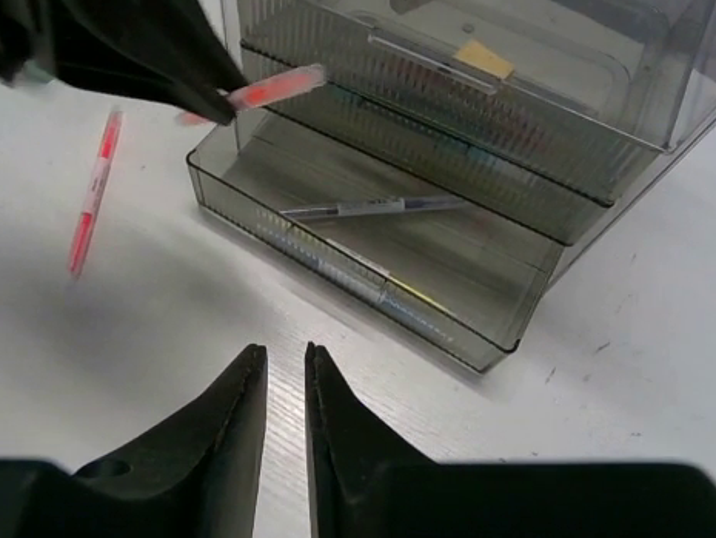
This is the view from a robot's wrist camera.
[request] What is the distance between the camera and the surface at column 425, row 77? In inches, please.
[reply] The surface at column 425, row 77 sits about 12.8 in away.
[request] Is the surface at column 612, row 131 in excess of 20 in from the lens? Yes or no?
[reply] no
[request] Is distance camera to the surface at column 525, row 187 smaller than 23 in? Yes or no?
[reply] yes
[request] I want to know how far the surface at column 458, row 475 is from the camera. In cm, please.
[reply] The camera is 3.5 cm from the surface at column 458, row 475.
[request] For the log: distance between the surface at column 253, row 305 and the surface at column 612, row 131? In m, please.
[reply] Roughly 0.239 m.
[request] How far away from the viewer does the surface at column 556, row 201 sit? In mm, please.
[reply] 358 mm, roughly.
